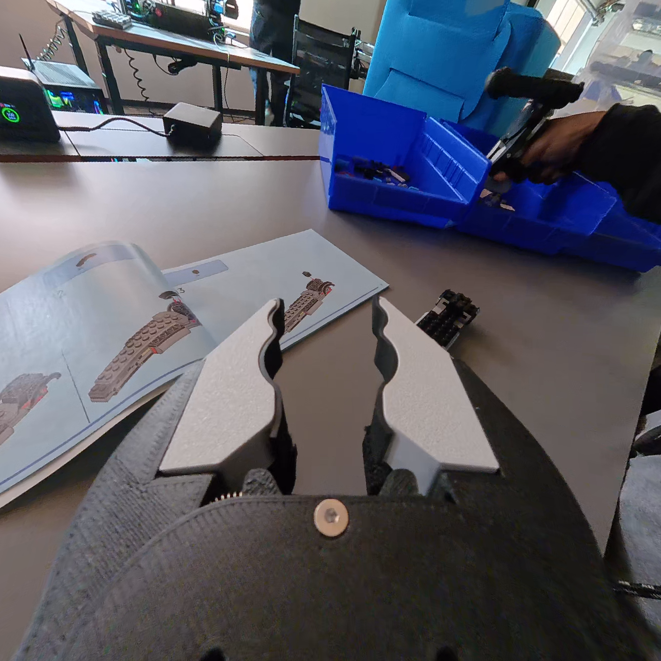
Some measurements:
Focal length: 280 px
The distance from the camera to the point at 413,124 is 55.4 cm.
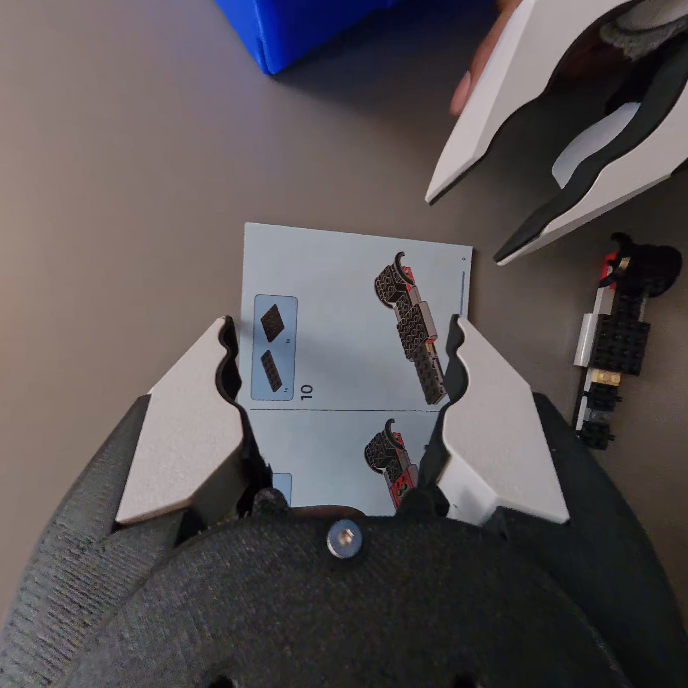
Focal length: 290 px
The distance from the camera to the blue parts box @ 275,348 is 15.4 cm.
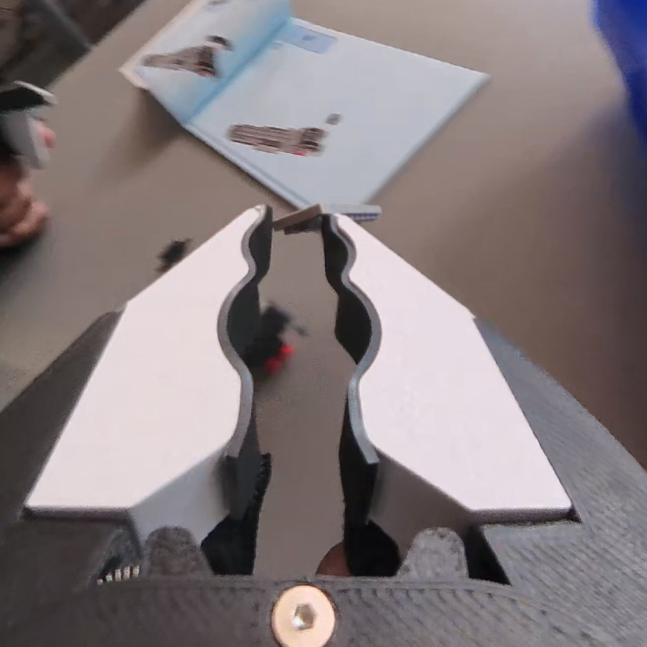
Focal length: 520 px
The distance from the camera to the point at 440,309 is 9.9 cm.
